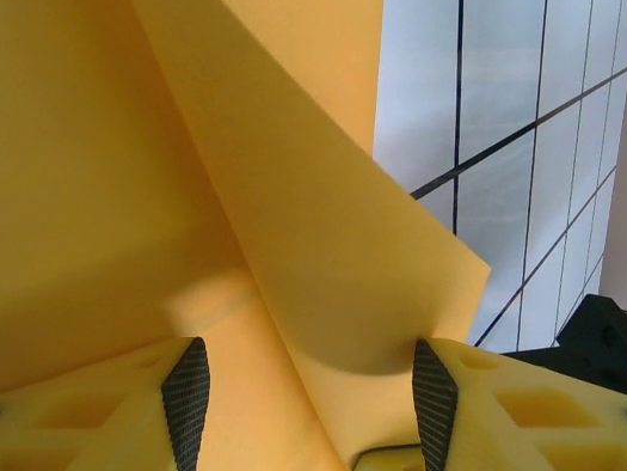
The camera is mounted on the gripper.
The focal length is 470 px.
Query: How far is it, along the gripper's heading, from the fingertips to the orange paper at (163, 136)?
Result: 0.5 inches along the approach axis.
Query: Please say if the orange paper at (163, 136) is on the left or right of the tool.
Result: Left, that's it.
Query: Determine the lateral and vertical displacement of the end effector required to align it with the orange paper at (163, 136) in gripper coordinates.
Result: You'd move 1.1 inches left and 1.7 inches up.
